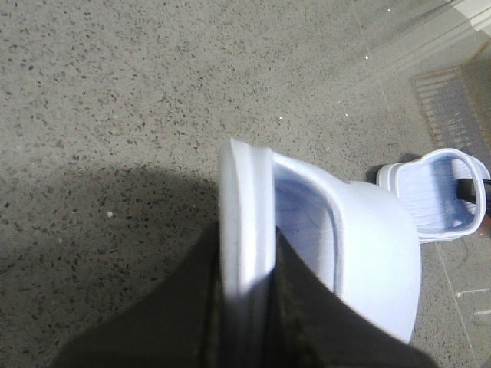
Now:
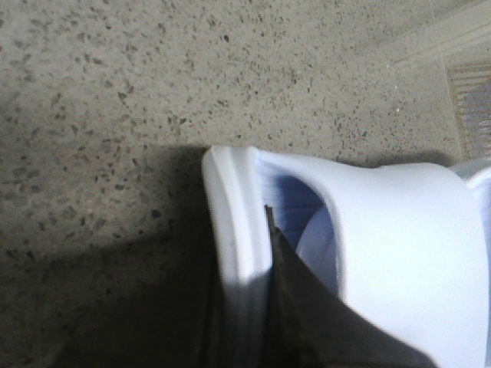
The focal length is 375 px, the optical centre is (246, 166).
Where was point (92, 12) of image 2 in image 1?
[177, 110]
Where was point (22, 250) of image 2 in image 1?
[172, 222]
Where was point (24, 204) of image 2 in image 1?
[168, 203]
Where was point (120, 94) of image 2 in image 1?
[195, 148]
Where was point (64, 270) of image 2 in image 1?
[188, 231]
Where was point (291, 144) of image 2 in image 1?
hidden
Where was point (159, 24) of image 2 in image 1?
[206, 108]
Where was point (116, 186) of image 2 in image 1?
[201, 192]
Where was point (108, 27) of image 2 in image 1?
[184, 116]
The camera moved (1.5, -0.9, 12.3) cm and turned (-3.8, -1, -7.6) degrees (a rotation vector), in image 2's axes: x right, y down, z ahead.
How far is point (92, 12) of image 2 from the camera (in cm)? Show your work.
Same point in image 1: (177, 110)
Lens distortion: small
Without the rotation = (177, 110) rotated by (3.8, 1, 7.6) degrees = (193, 76)
Shift in x = 193 - 92 = 101 px
Pixels from centre = 193 - 246 = -53 px
Depth = (focal length * move right - pixels from centre * move ahead) / shift = (375 * 1.5 - (-53) * 12.3) / 101 = (562.5 - (-651.9)) / 101 = 1214.4 / 101 = 12.0 cm
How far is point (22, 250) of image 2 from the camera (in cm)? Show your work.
Same point in image 1: (172, 222)
Lens distortion: small
Without the rotation = (172, 222) rotated by (3.8, 1, 7.6) degrees = (174, 187)
Shift in x = 174 - 22 = 152 px
Pixels from centre = 174 - 246 = -72 px
Depth = (focal length * move right - pixels from centre * move ahead) / shift = (375 * 1.5 - (-72) * 12.3) / 152 = (562.5 - (-885.6)) / 152 = 1448.1 / 152 = 9.5 cm
